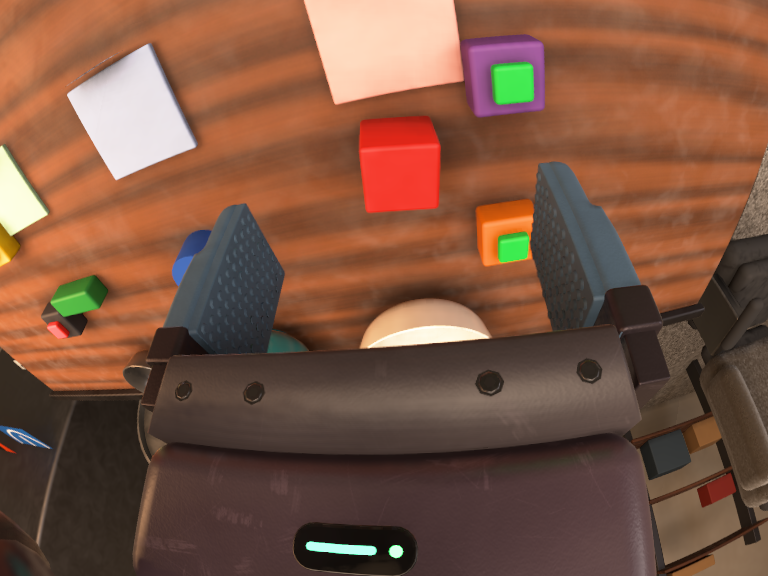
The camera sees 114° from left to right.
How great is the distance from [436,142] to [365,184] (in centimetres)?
5.2

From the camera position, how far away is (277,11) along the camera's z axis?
7.61 inches

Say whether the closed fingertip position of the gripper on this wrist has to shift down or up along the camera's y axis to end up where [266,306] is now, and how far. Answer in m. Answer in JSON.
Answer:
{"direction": "down", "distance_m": 0.029}

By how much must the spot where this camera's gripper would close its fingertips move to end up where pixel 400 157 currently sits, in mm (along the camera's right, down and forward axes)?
(6, -57, 97)

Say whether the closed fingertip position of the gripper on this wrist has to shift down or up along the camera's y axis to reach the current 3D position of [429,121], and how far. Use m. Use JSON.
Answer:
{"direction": "up", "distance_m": 0.091}

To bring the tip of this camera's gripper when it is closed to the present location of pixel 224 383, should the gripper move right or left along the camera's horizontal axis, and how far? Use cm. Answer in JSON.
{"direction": "left", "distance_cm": 3.6}

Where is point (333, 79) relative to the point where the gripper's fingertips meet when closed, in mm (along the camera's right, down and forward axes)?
(-37, -115, 97)

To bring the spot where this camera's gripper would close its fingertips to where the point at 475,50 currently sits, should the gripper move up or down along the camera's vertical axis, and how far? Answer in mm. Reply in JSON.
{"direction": "up", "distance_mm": 119}

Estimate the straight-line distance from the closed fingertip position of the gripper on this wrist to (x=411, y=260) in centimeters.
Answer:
23.1

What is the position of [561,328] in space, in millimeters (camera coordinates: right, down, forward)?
(51, 12, 102)

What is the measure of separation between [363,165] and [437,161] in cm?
4.6

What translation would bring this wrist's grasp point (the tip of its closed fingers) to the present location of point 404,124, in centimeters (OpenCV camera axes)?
(1.0, -8.7, 11.4)

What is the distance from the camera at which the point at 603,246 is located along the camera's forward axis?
81 mm

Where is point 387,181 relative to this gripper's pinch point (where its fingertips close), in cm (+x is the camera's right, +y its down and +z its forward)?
(-0.1, -4.5, 10.9)

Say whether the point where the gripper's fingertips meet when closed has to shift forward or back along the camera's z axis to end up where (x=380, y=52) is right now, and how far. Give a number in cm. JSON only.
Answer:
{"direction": "forward", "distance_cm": 8.5}

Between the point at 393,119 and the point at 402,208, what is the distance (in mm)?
64

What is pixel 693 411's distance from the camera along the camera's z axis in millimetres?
2841

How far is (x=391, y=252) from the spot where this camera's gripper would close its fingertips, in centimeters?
22.2

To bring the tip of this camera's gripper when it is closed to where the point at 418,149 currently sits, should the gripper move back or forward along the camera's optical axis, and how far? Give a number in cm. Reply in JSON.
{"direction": "forward", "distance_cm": 9.3}

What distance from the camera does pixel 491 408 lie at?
2.31 inches
